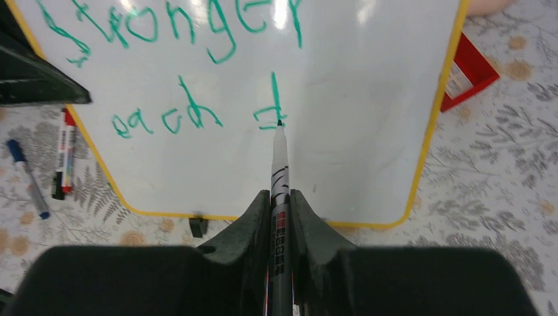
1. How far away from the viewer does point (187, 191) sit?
The depth is 33.7 centimeters.
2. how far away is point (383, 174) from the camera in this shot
28.6 centimeters.
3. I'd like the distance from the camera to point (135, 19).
Roughly 22.6 centimeters from the viewpoint.
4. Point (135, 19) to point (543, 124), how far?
The distance is about 46.0 centimeters.
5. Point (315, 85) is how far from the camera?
Point (315, 85) sits about 24.1 centimeters away.
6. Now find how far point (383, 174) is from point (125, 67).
Looks like 26.3 centimeters.
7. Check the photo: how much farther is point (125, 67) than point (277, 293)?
Point (125, 67) sits 15.5 centimeters further back.
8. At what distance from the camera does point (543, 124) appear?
Somewhere near 34.6 centimeters.
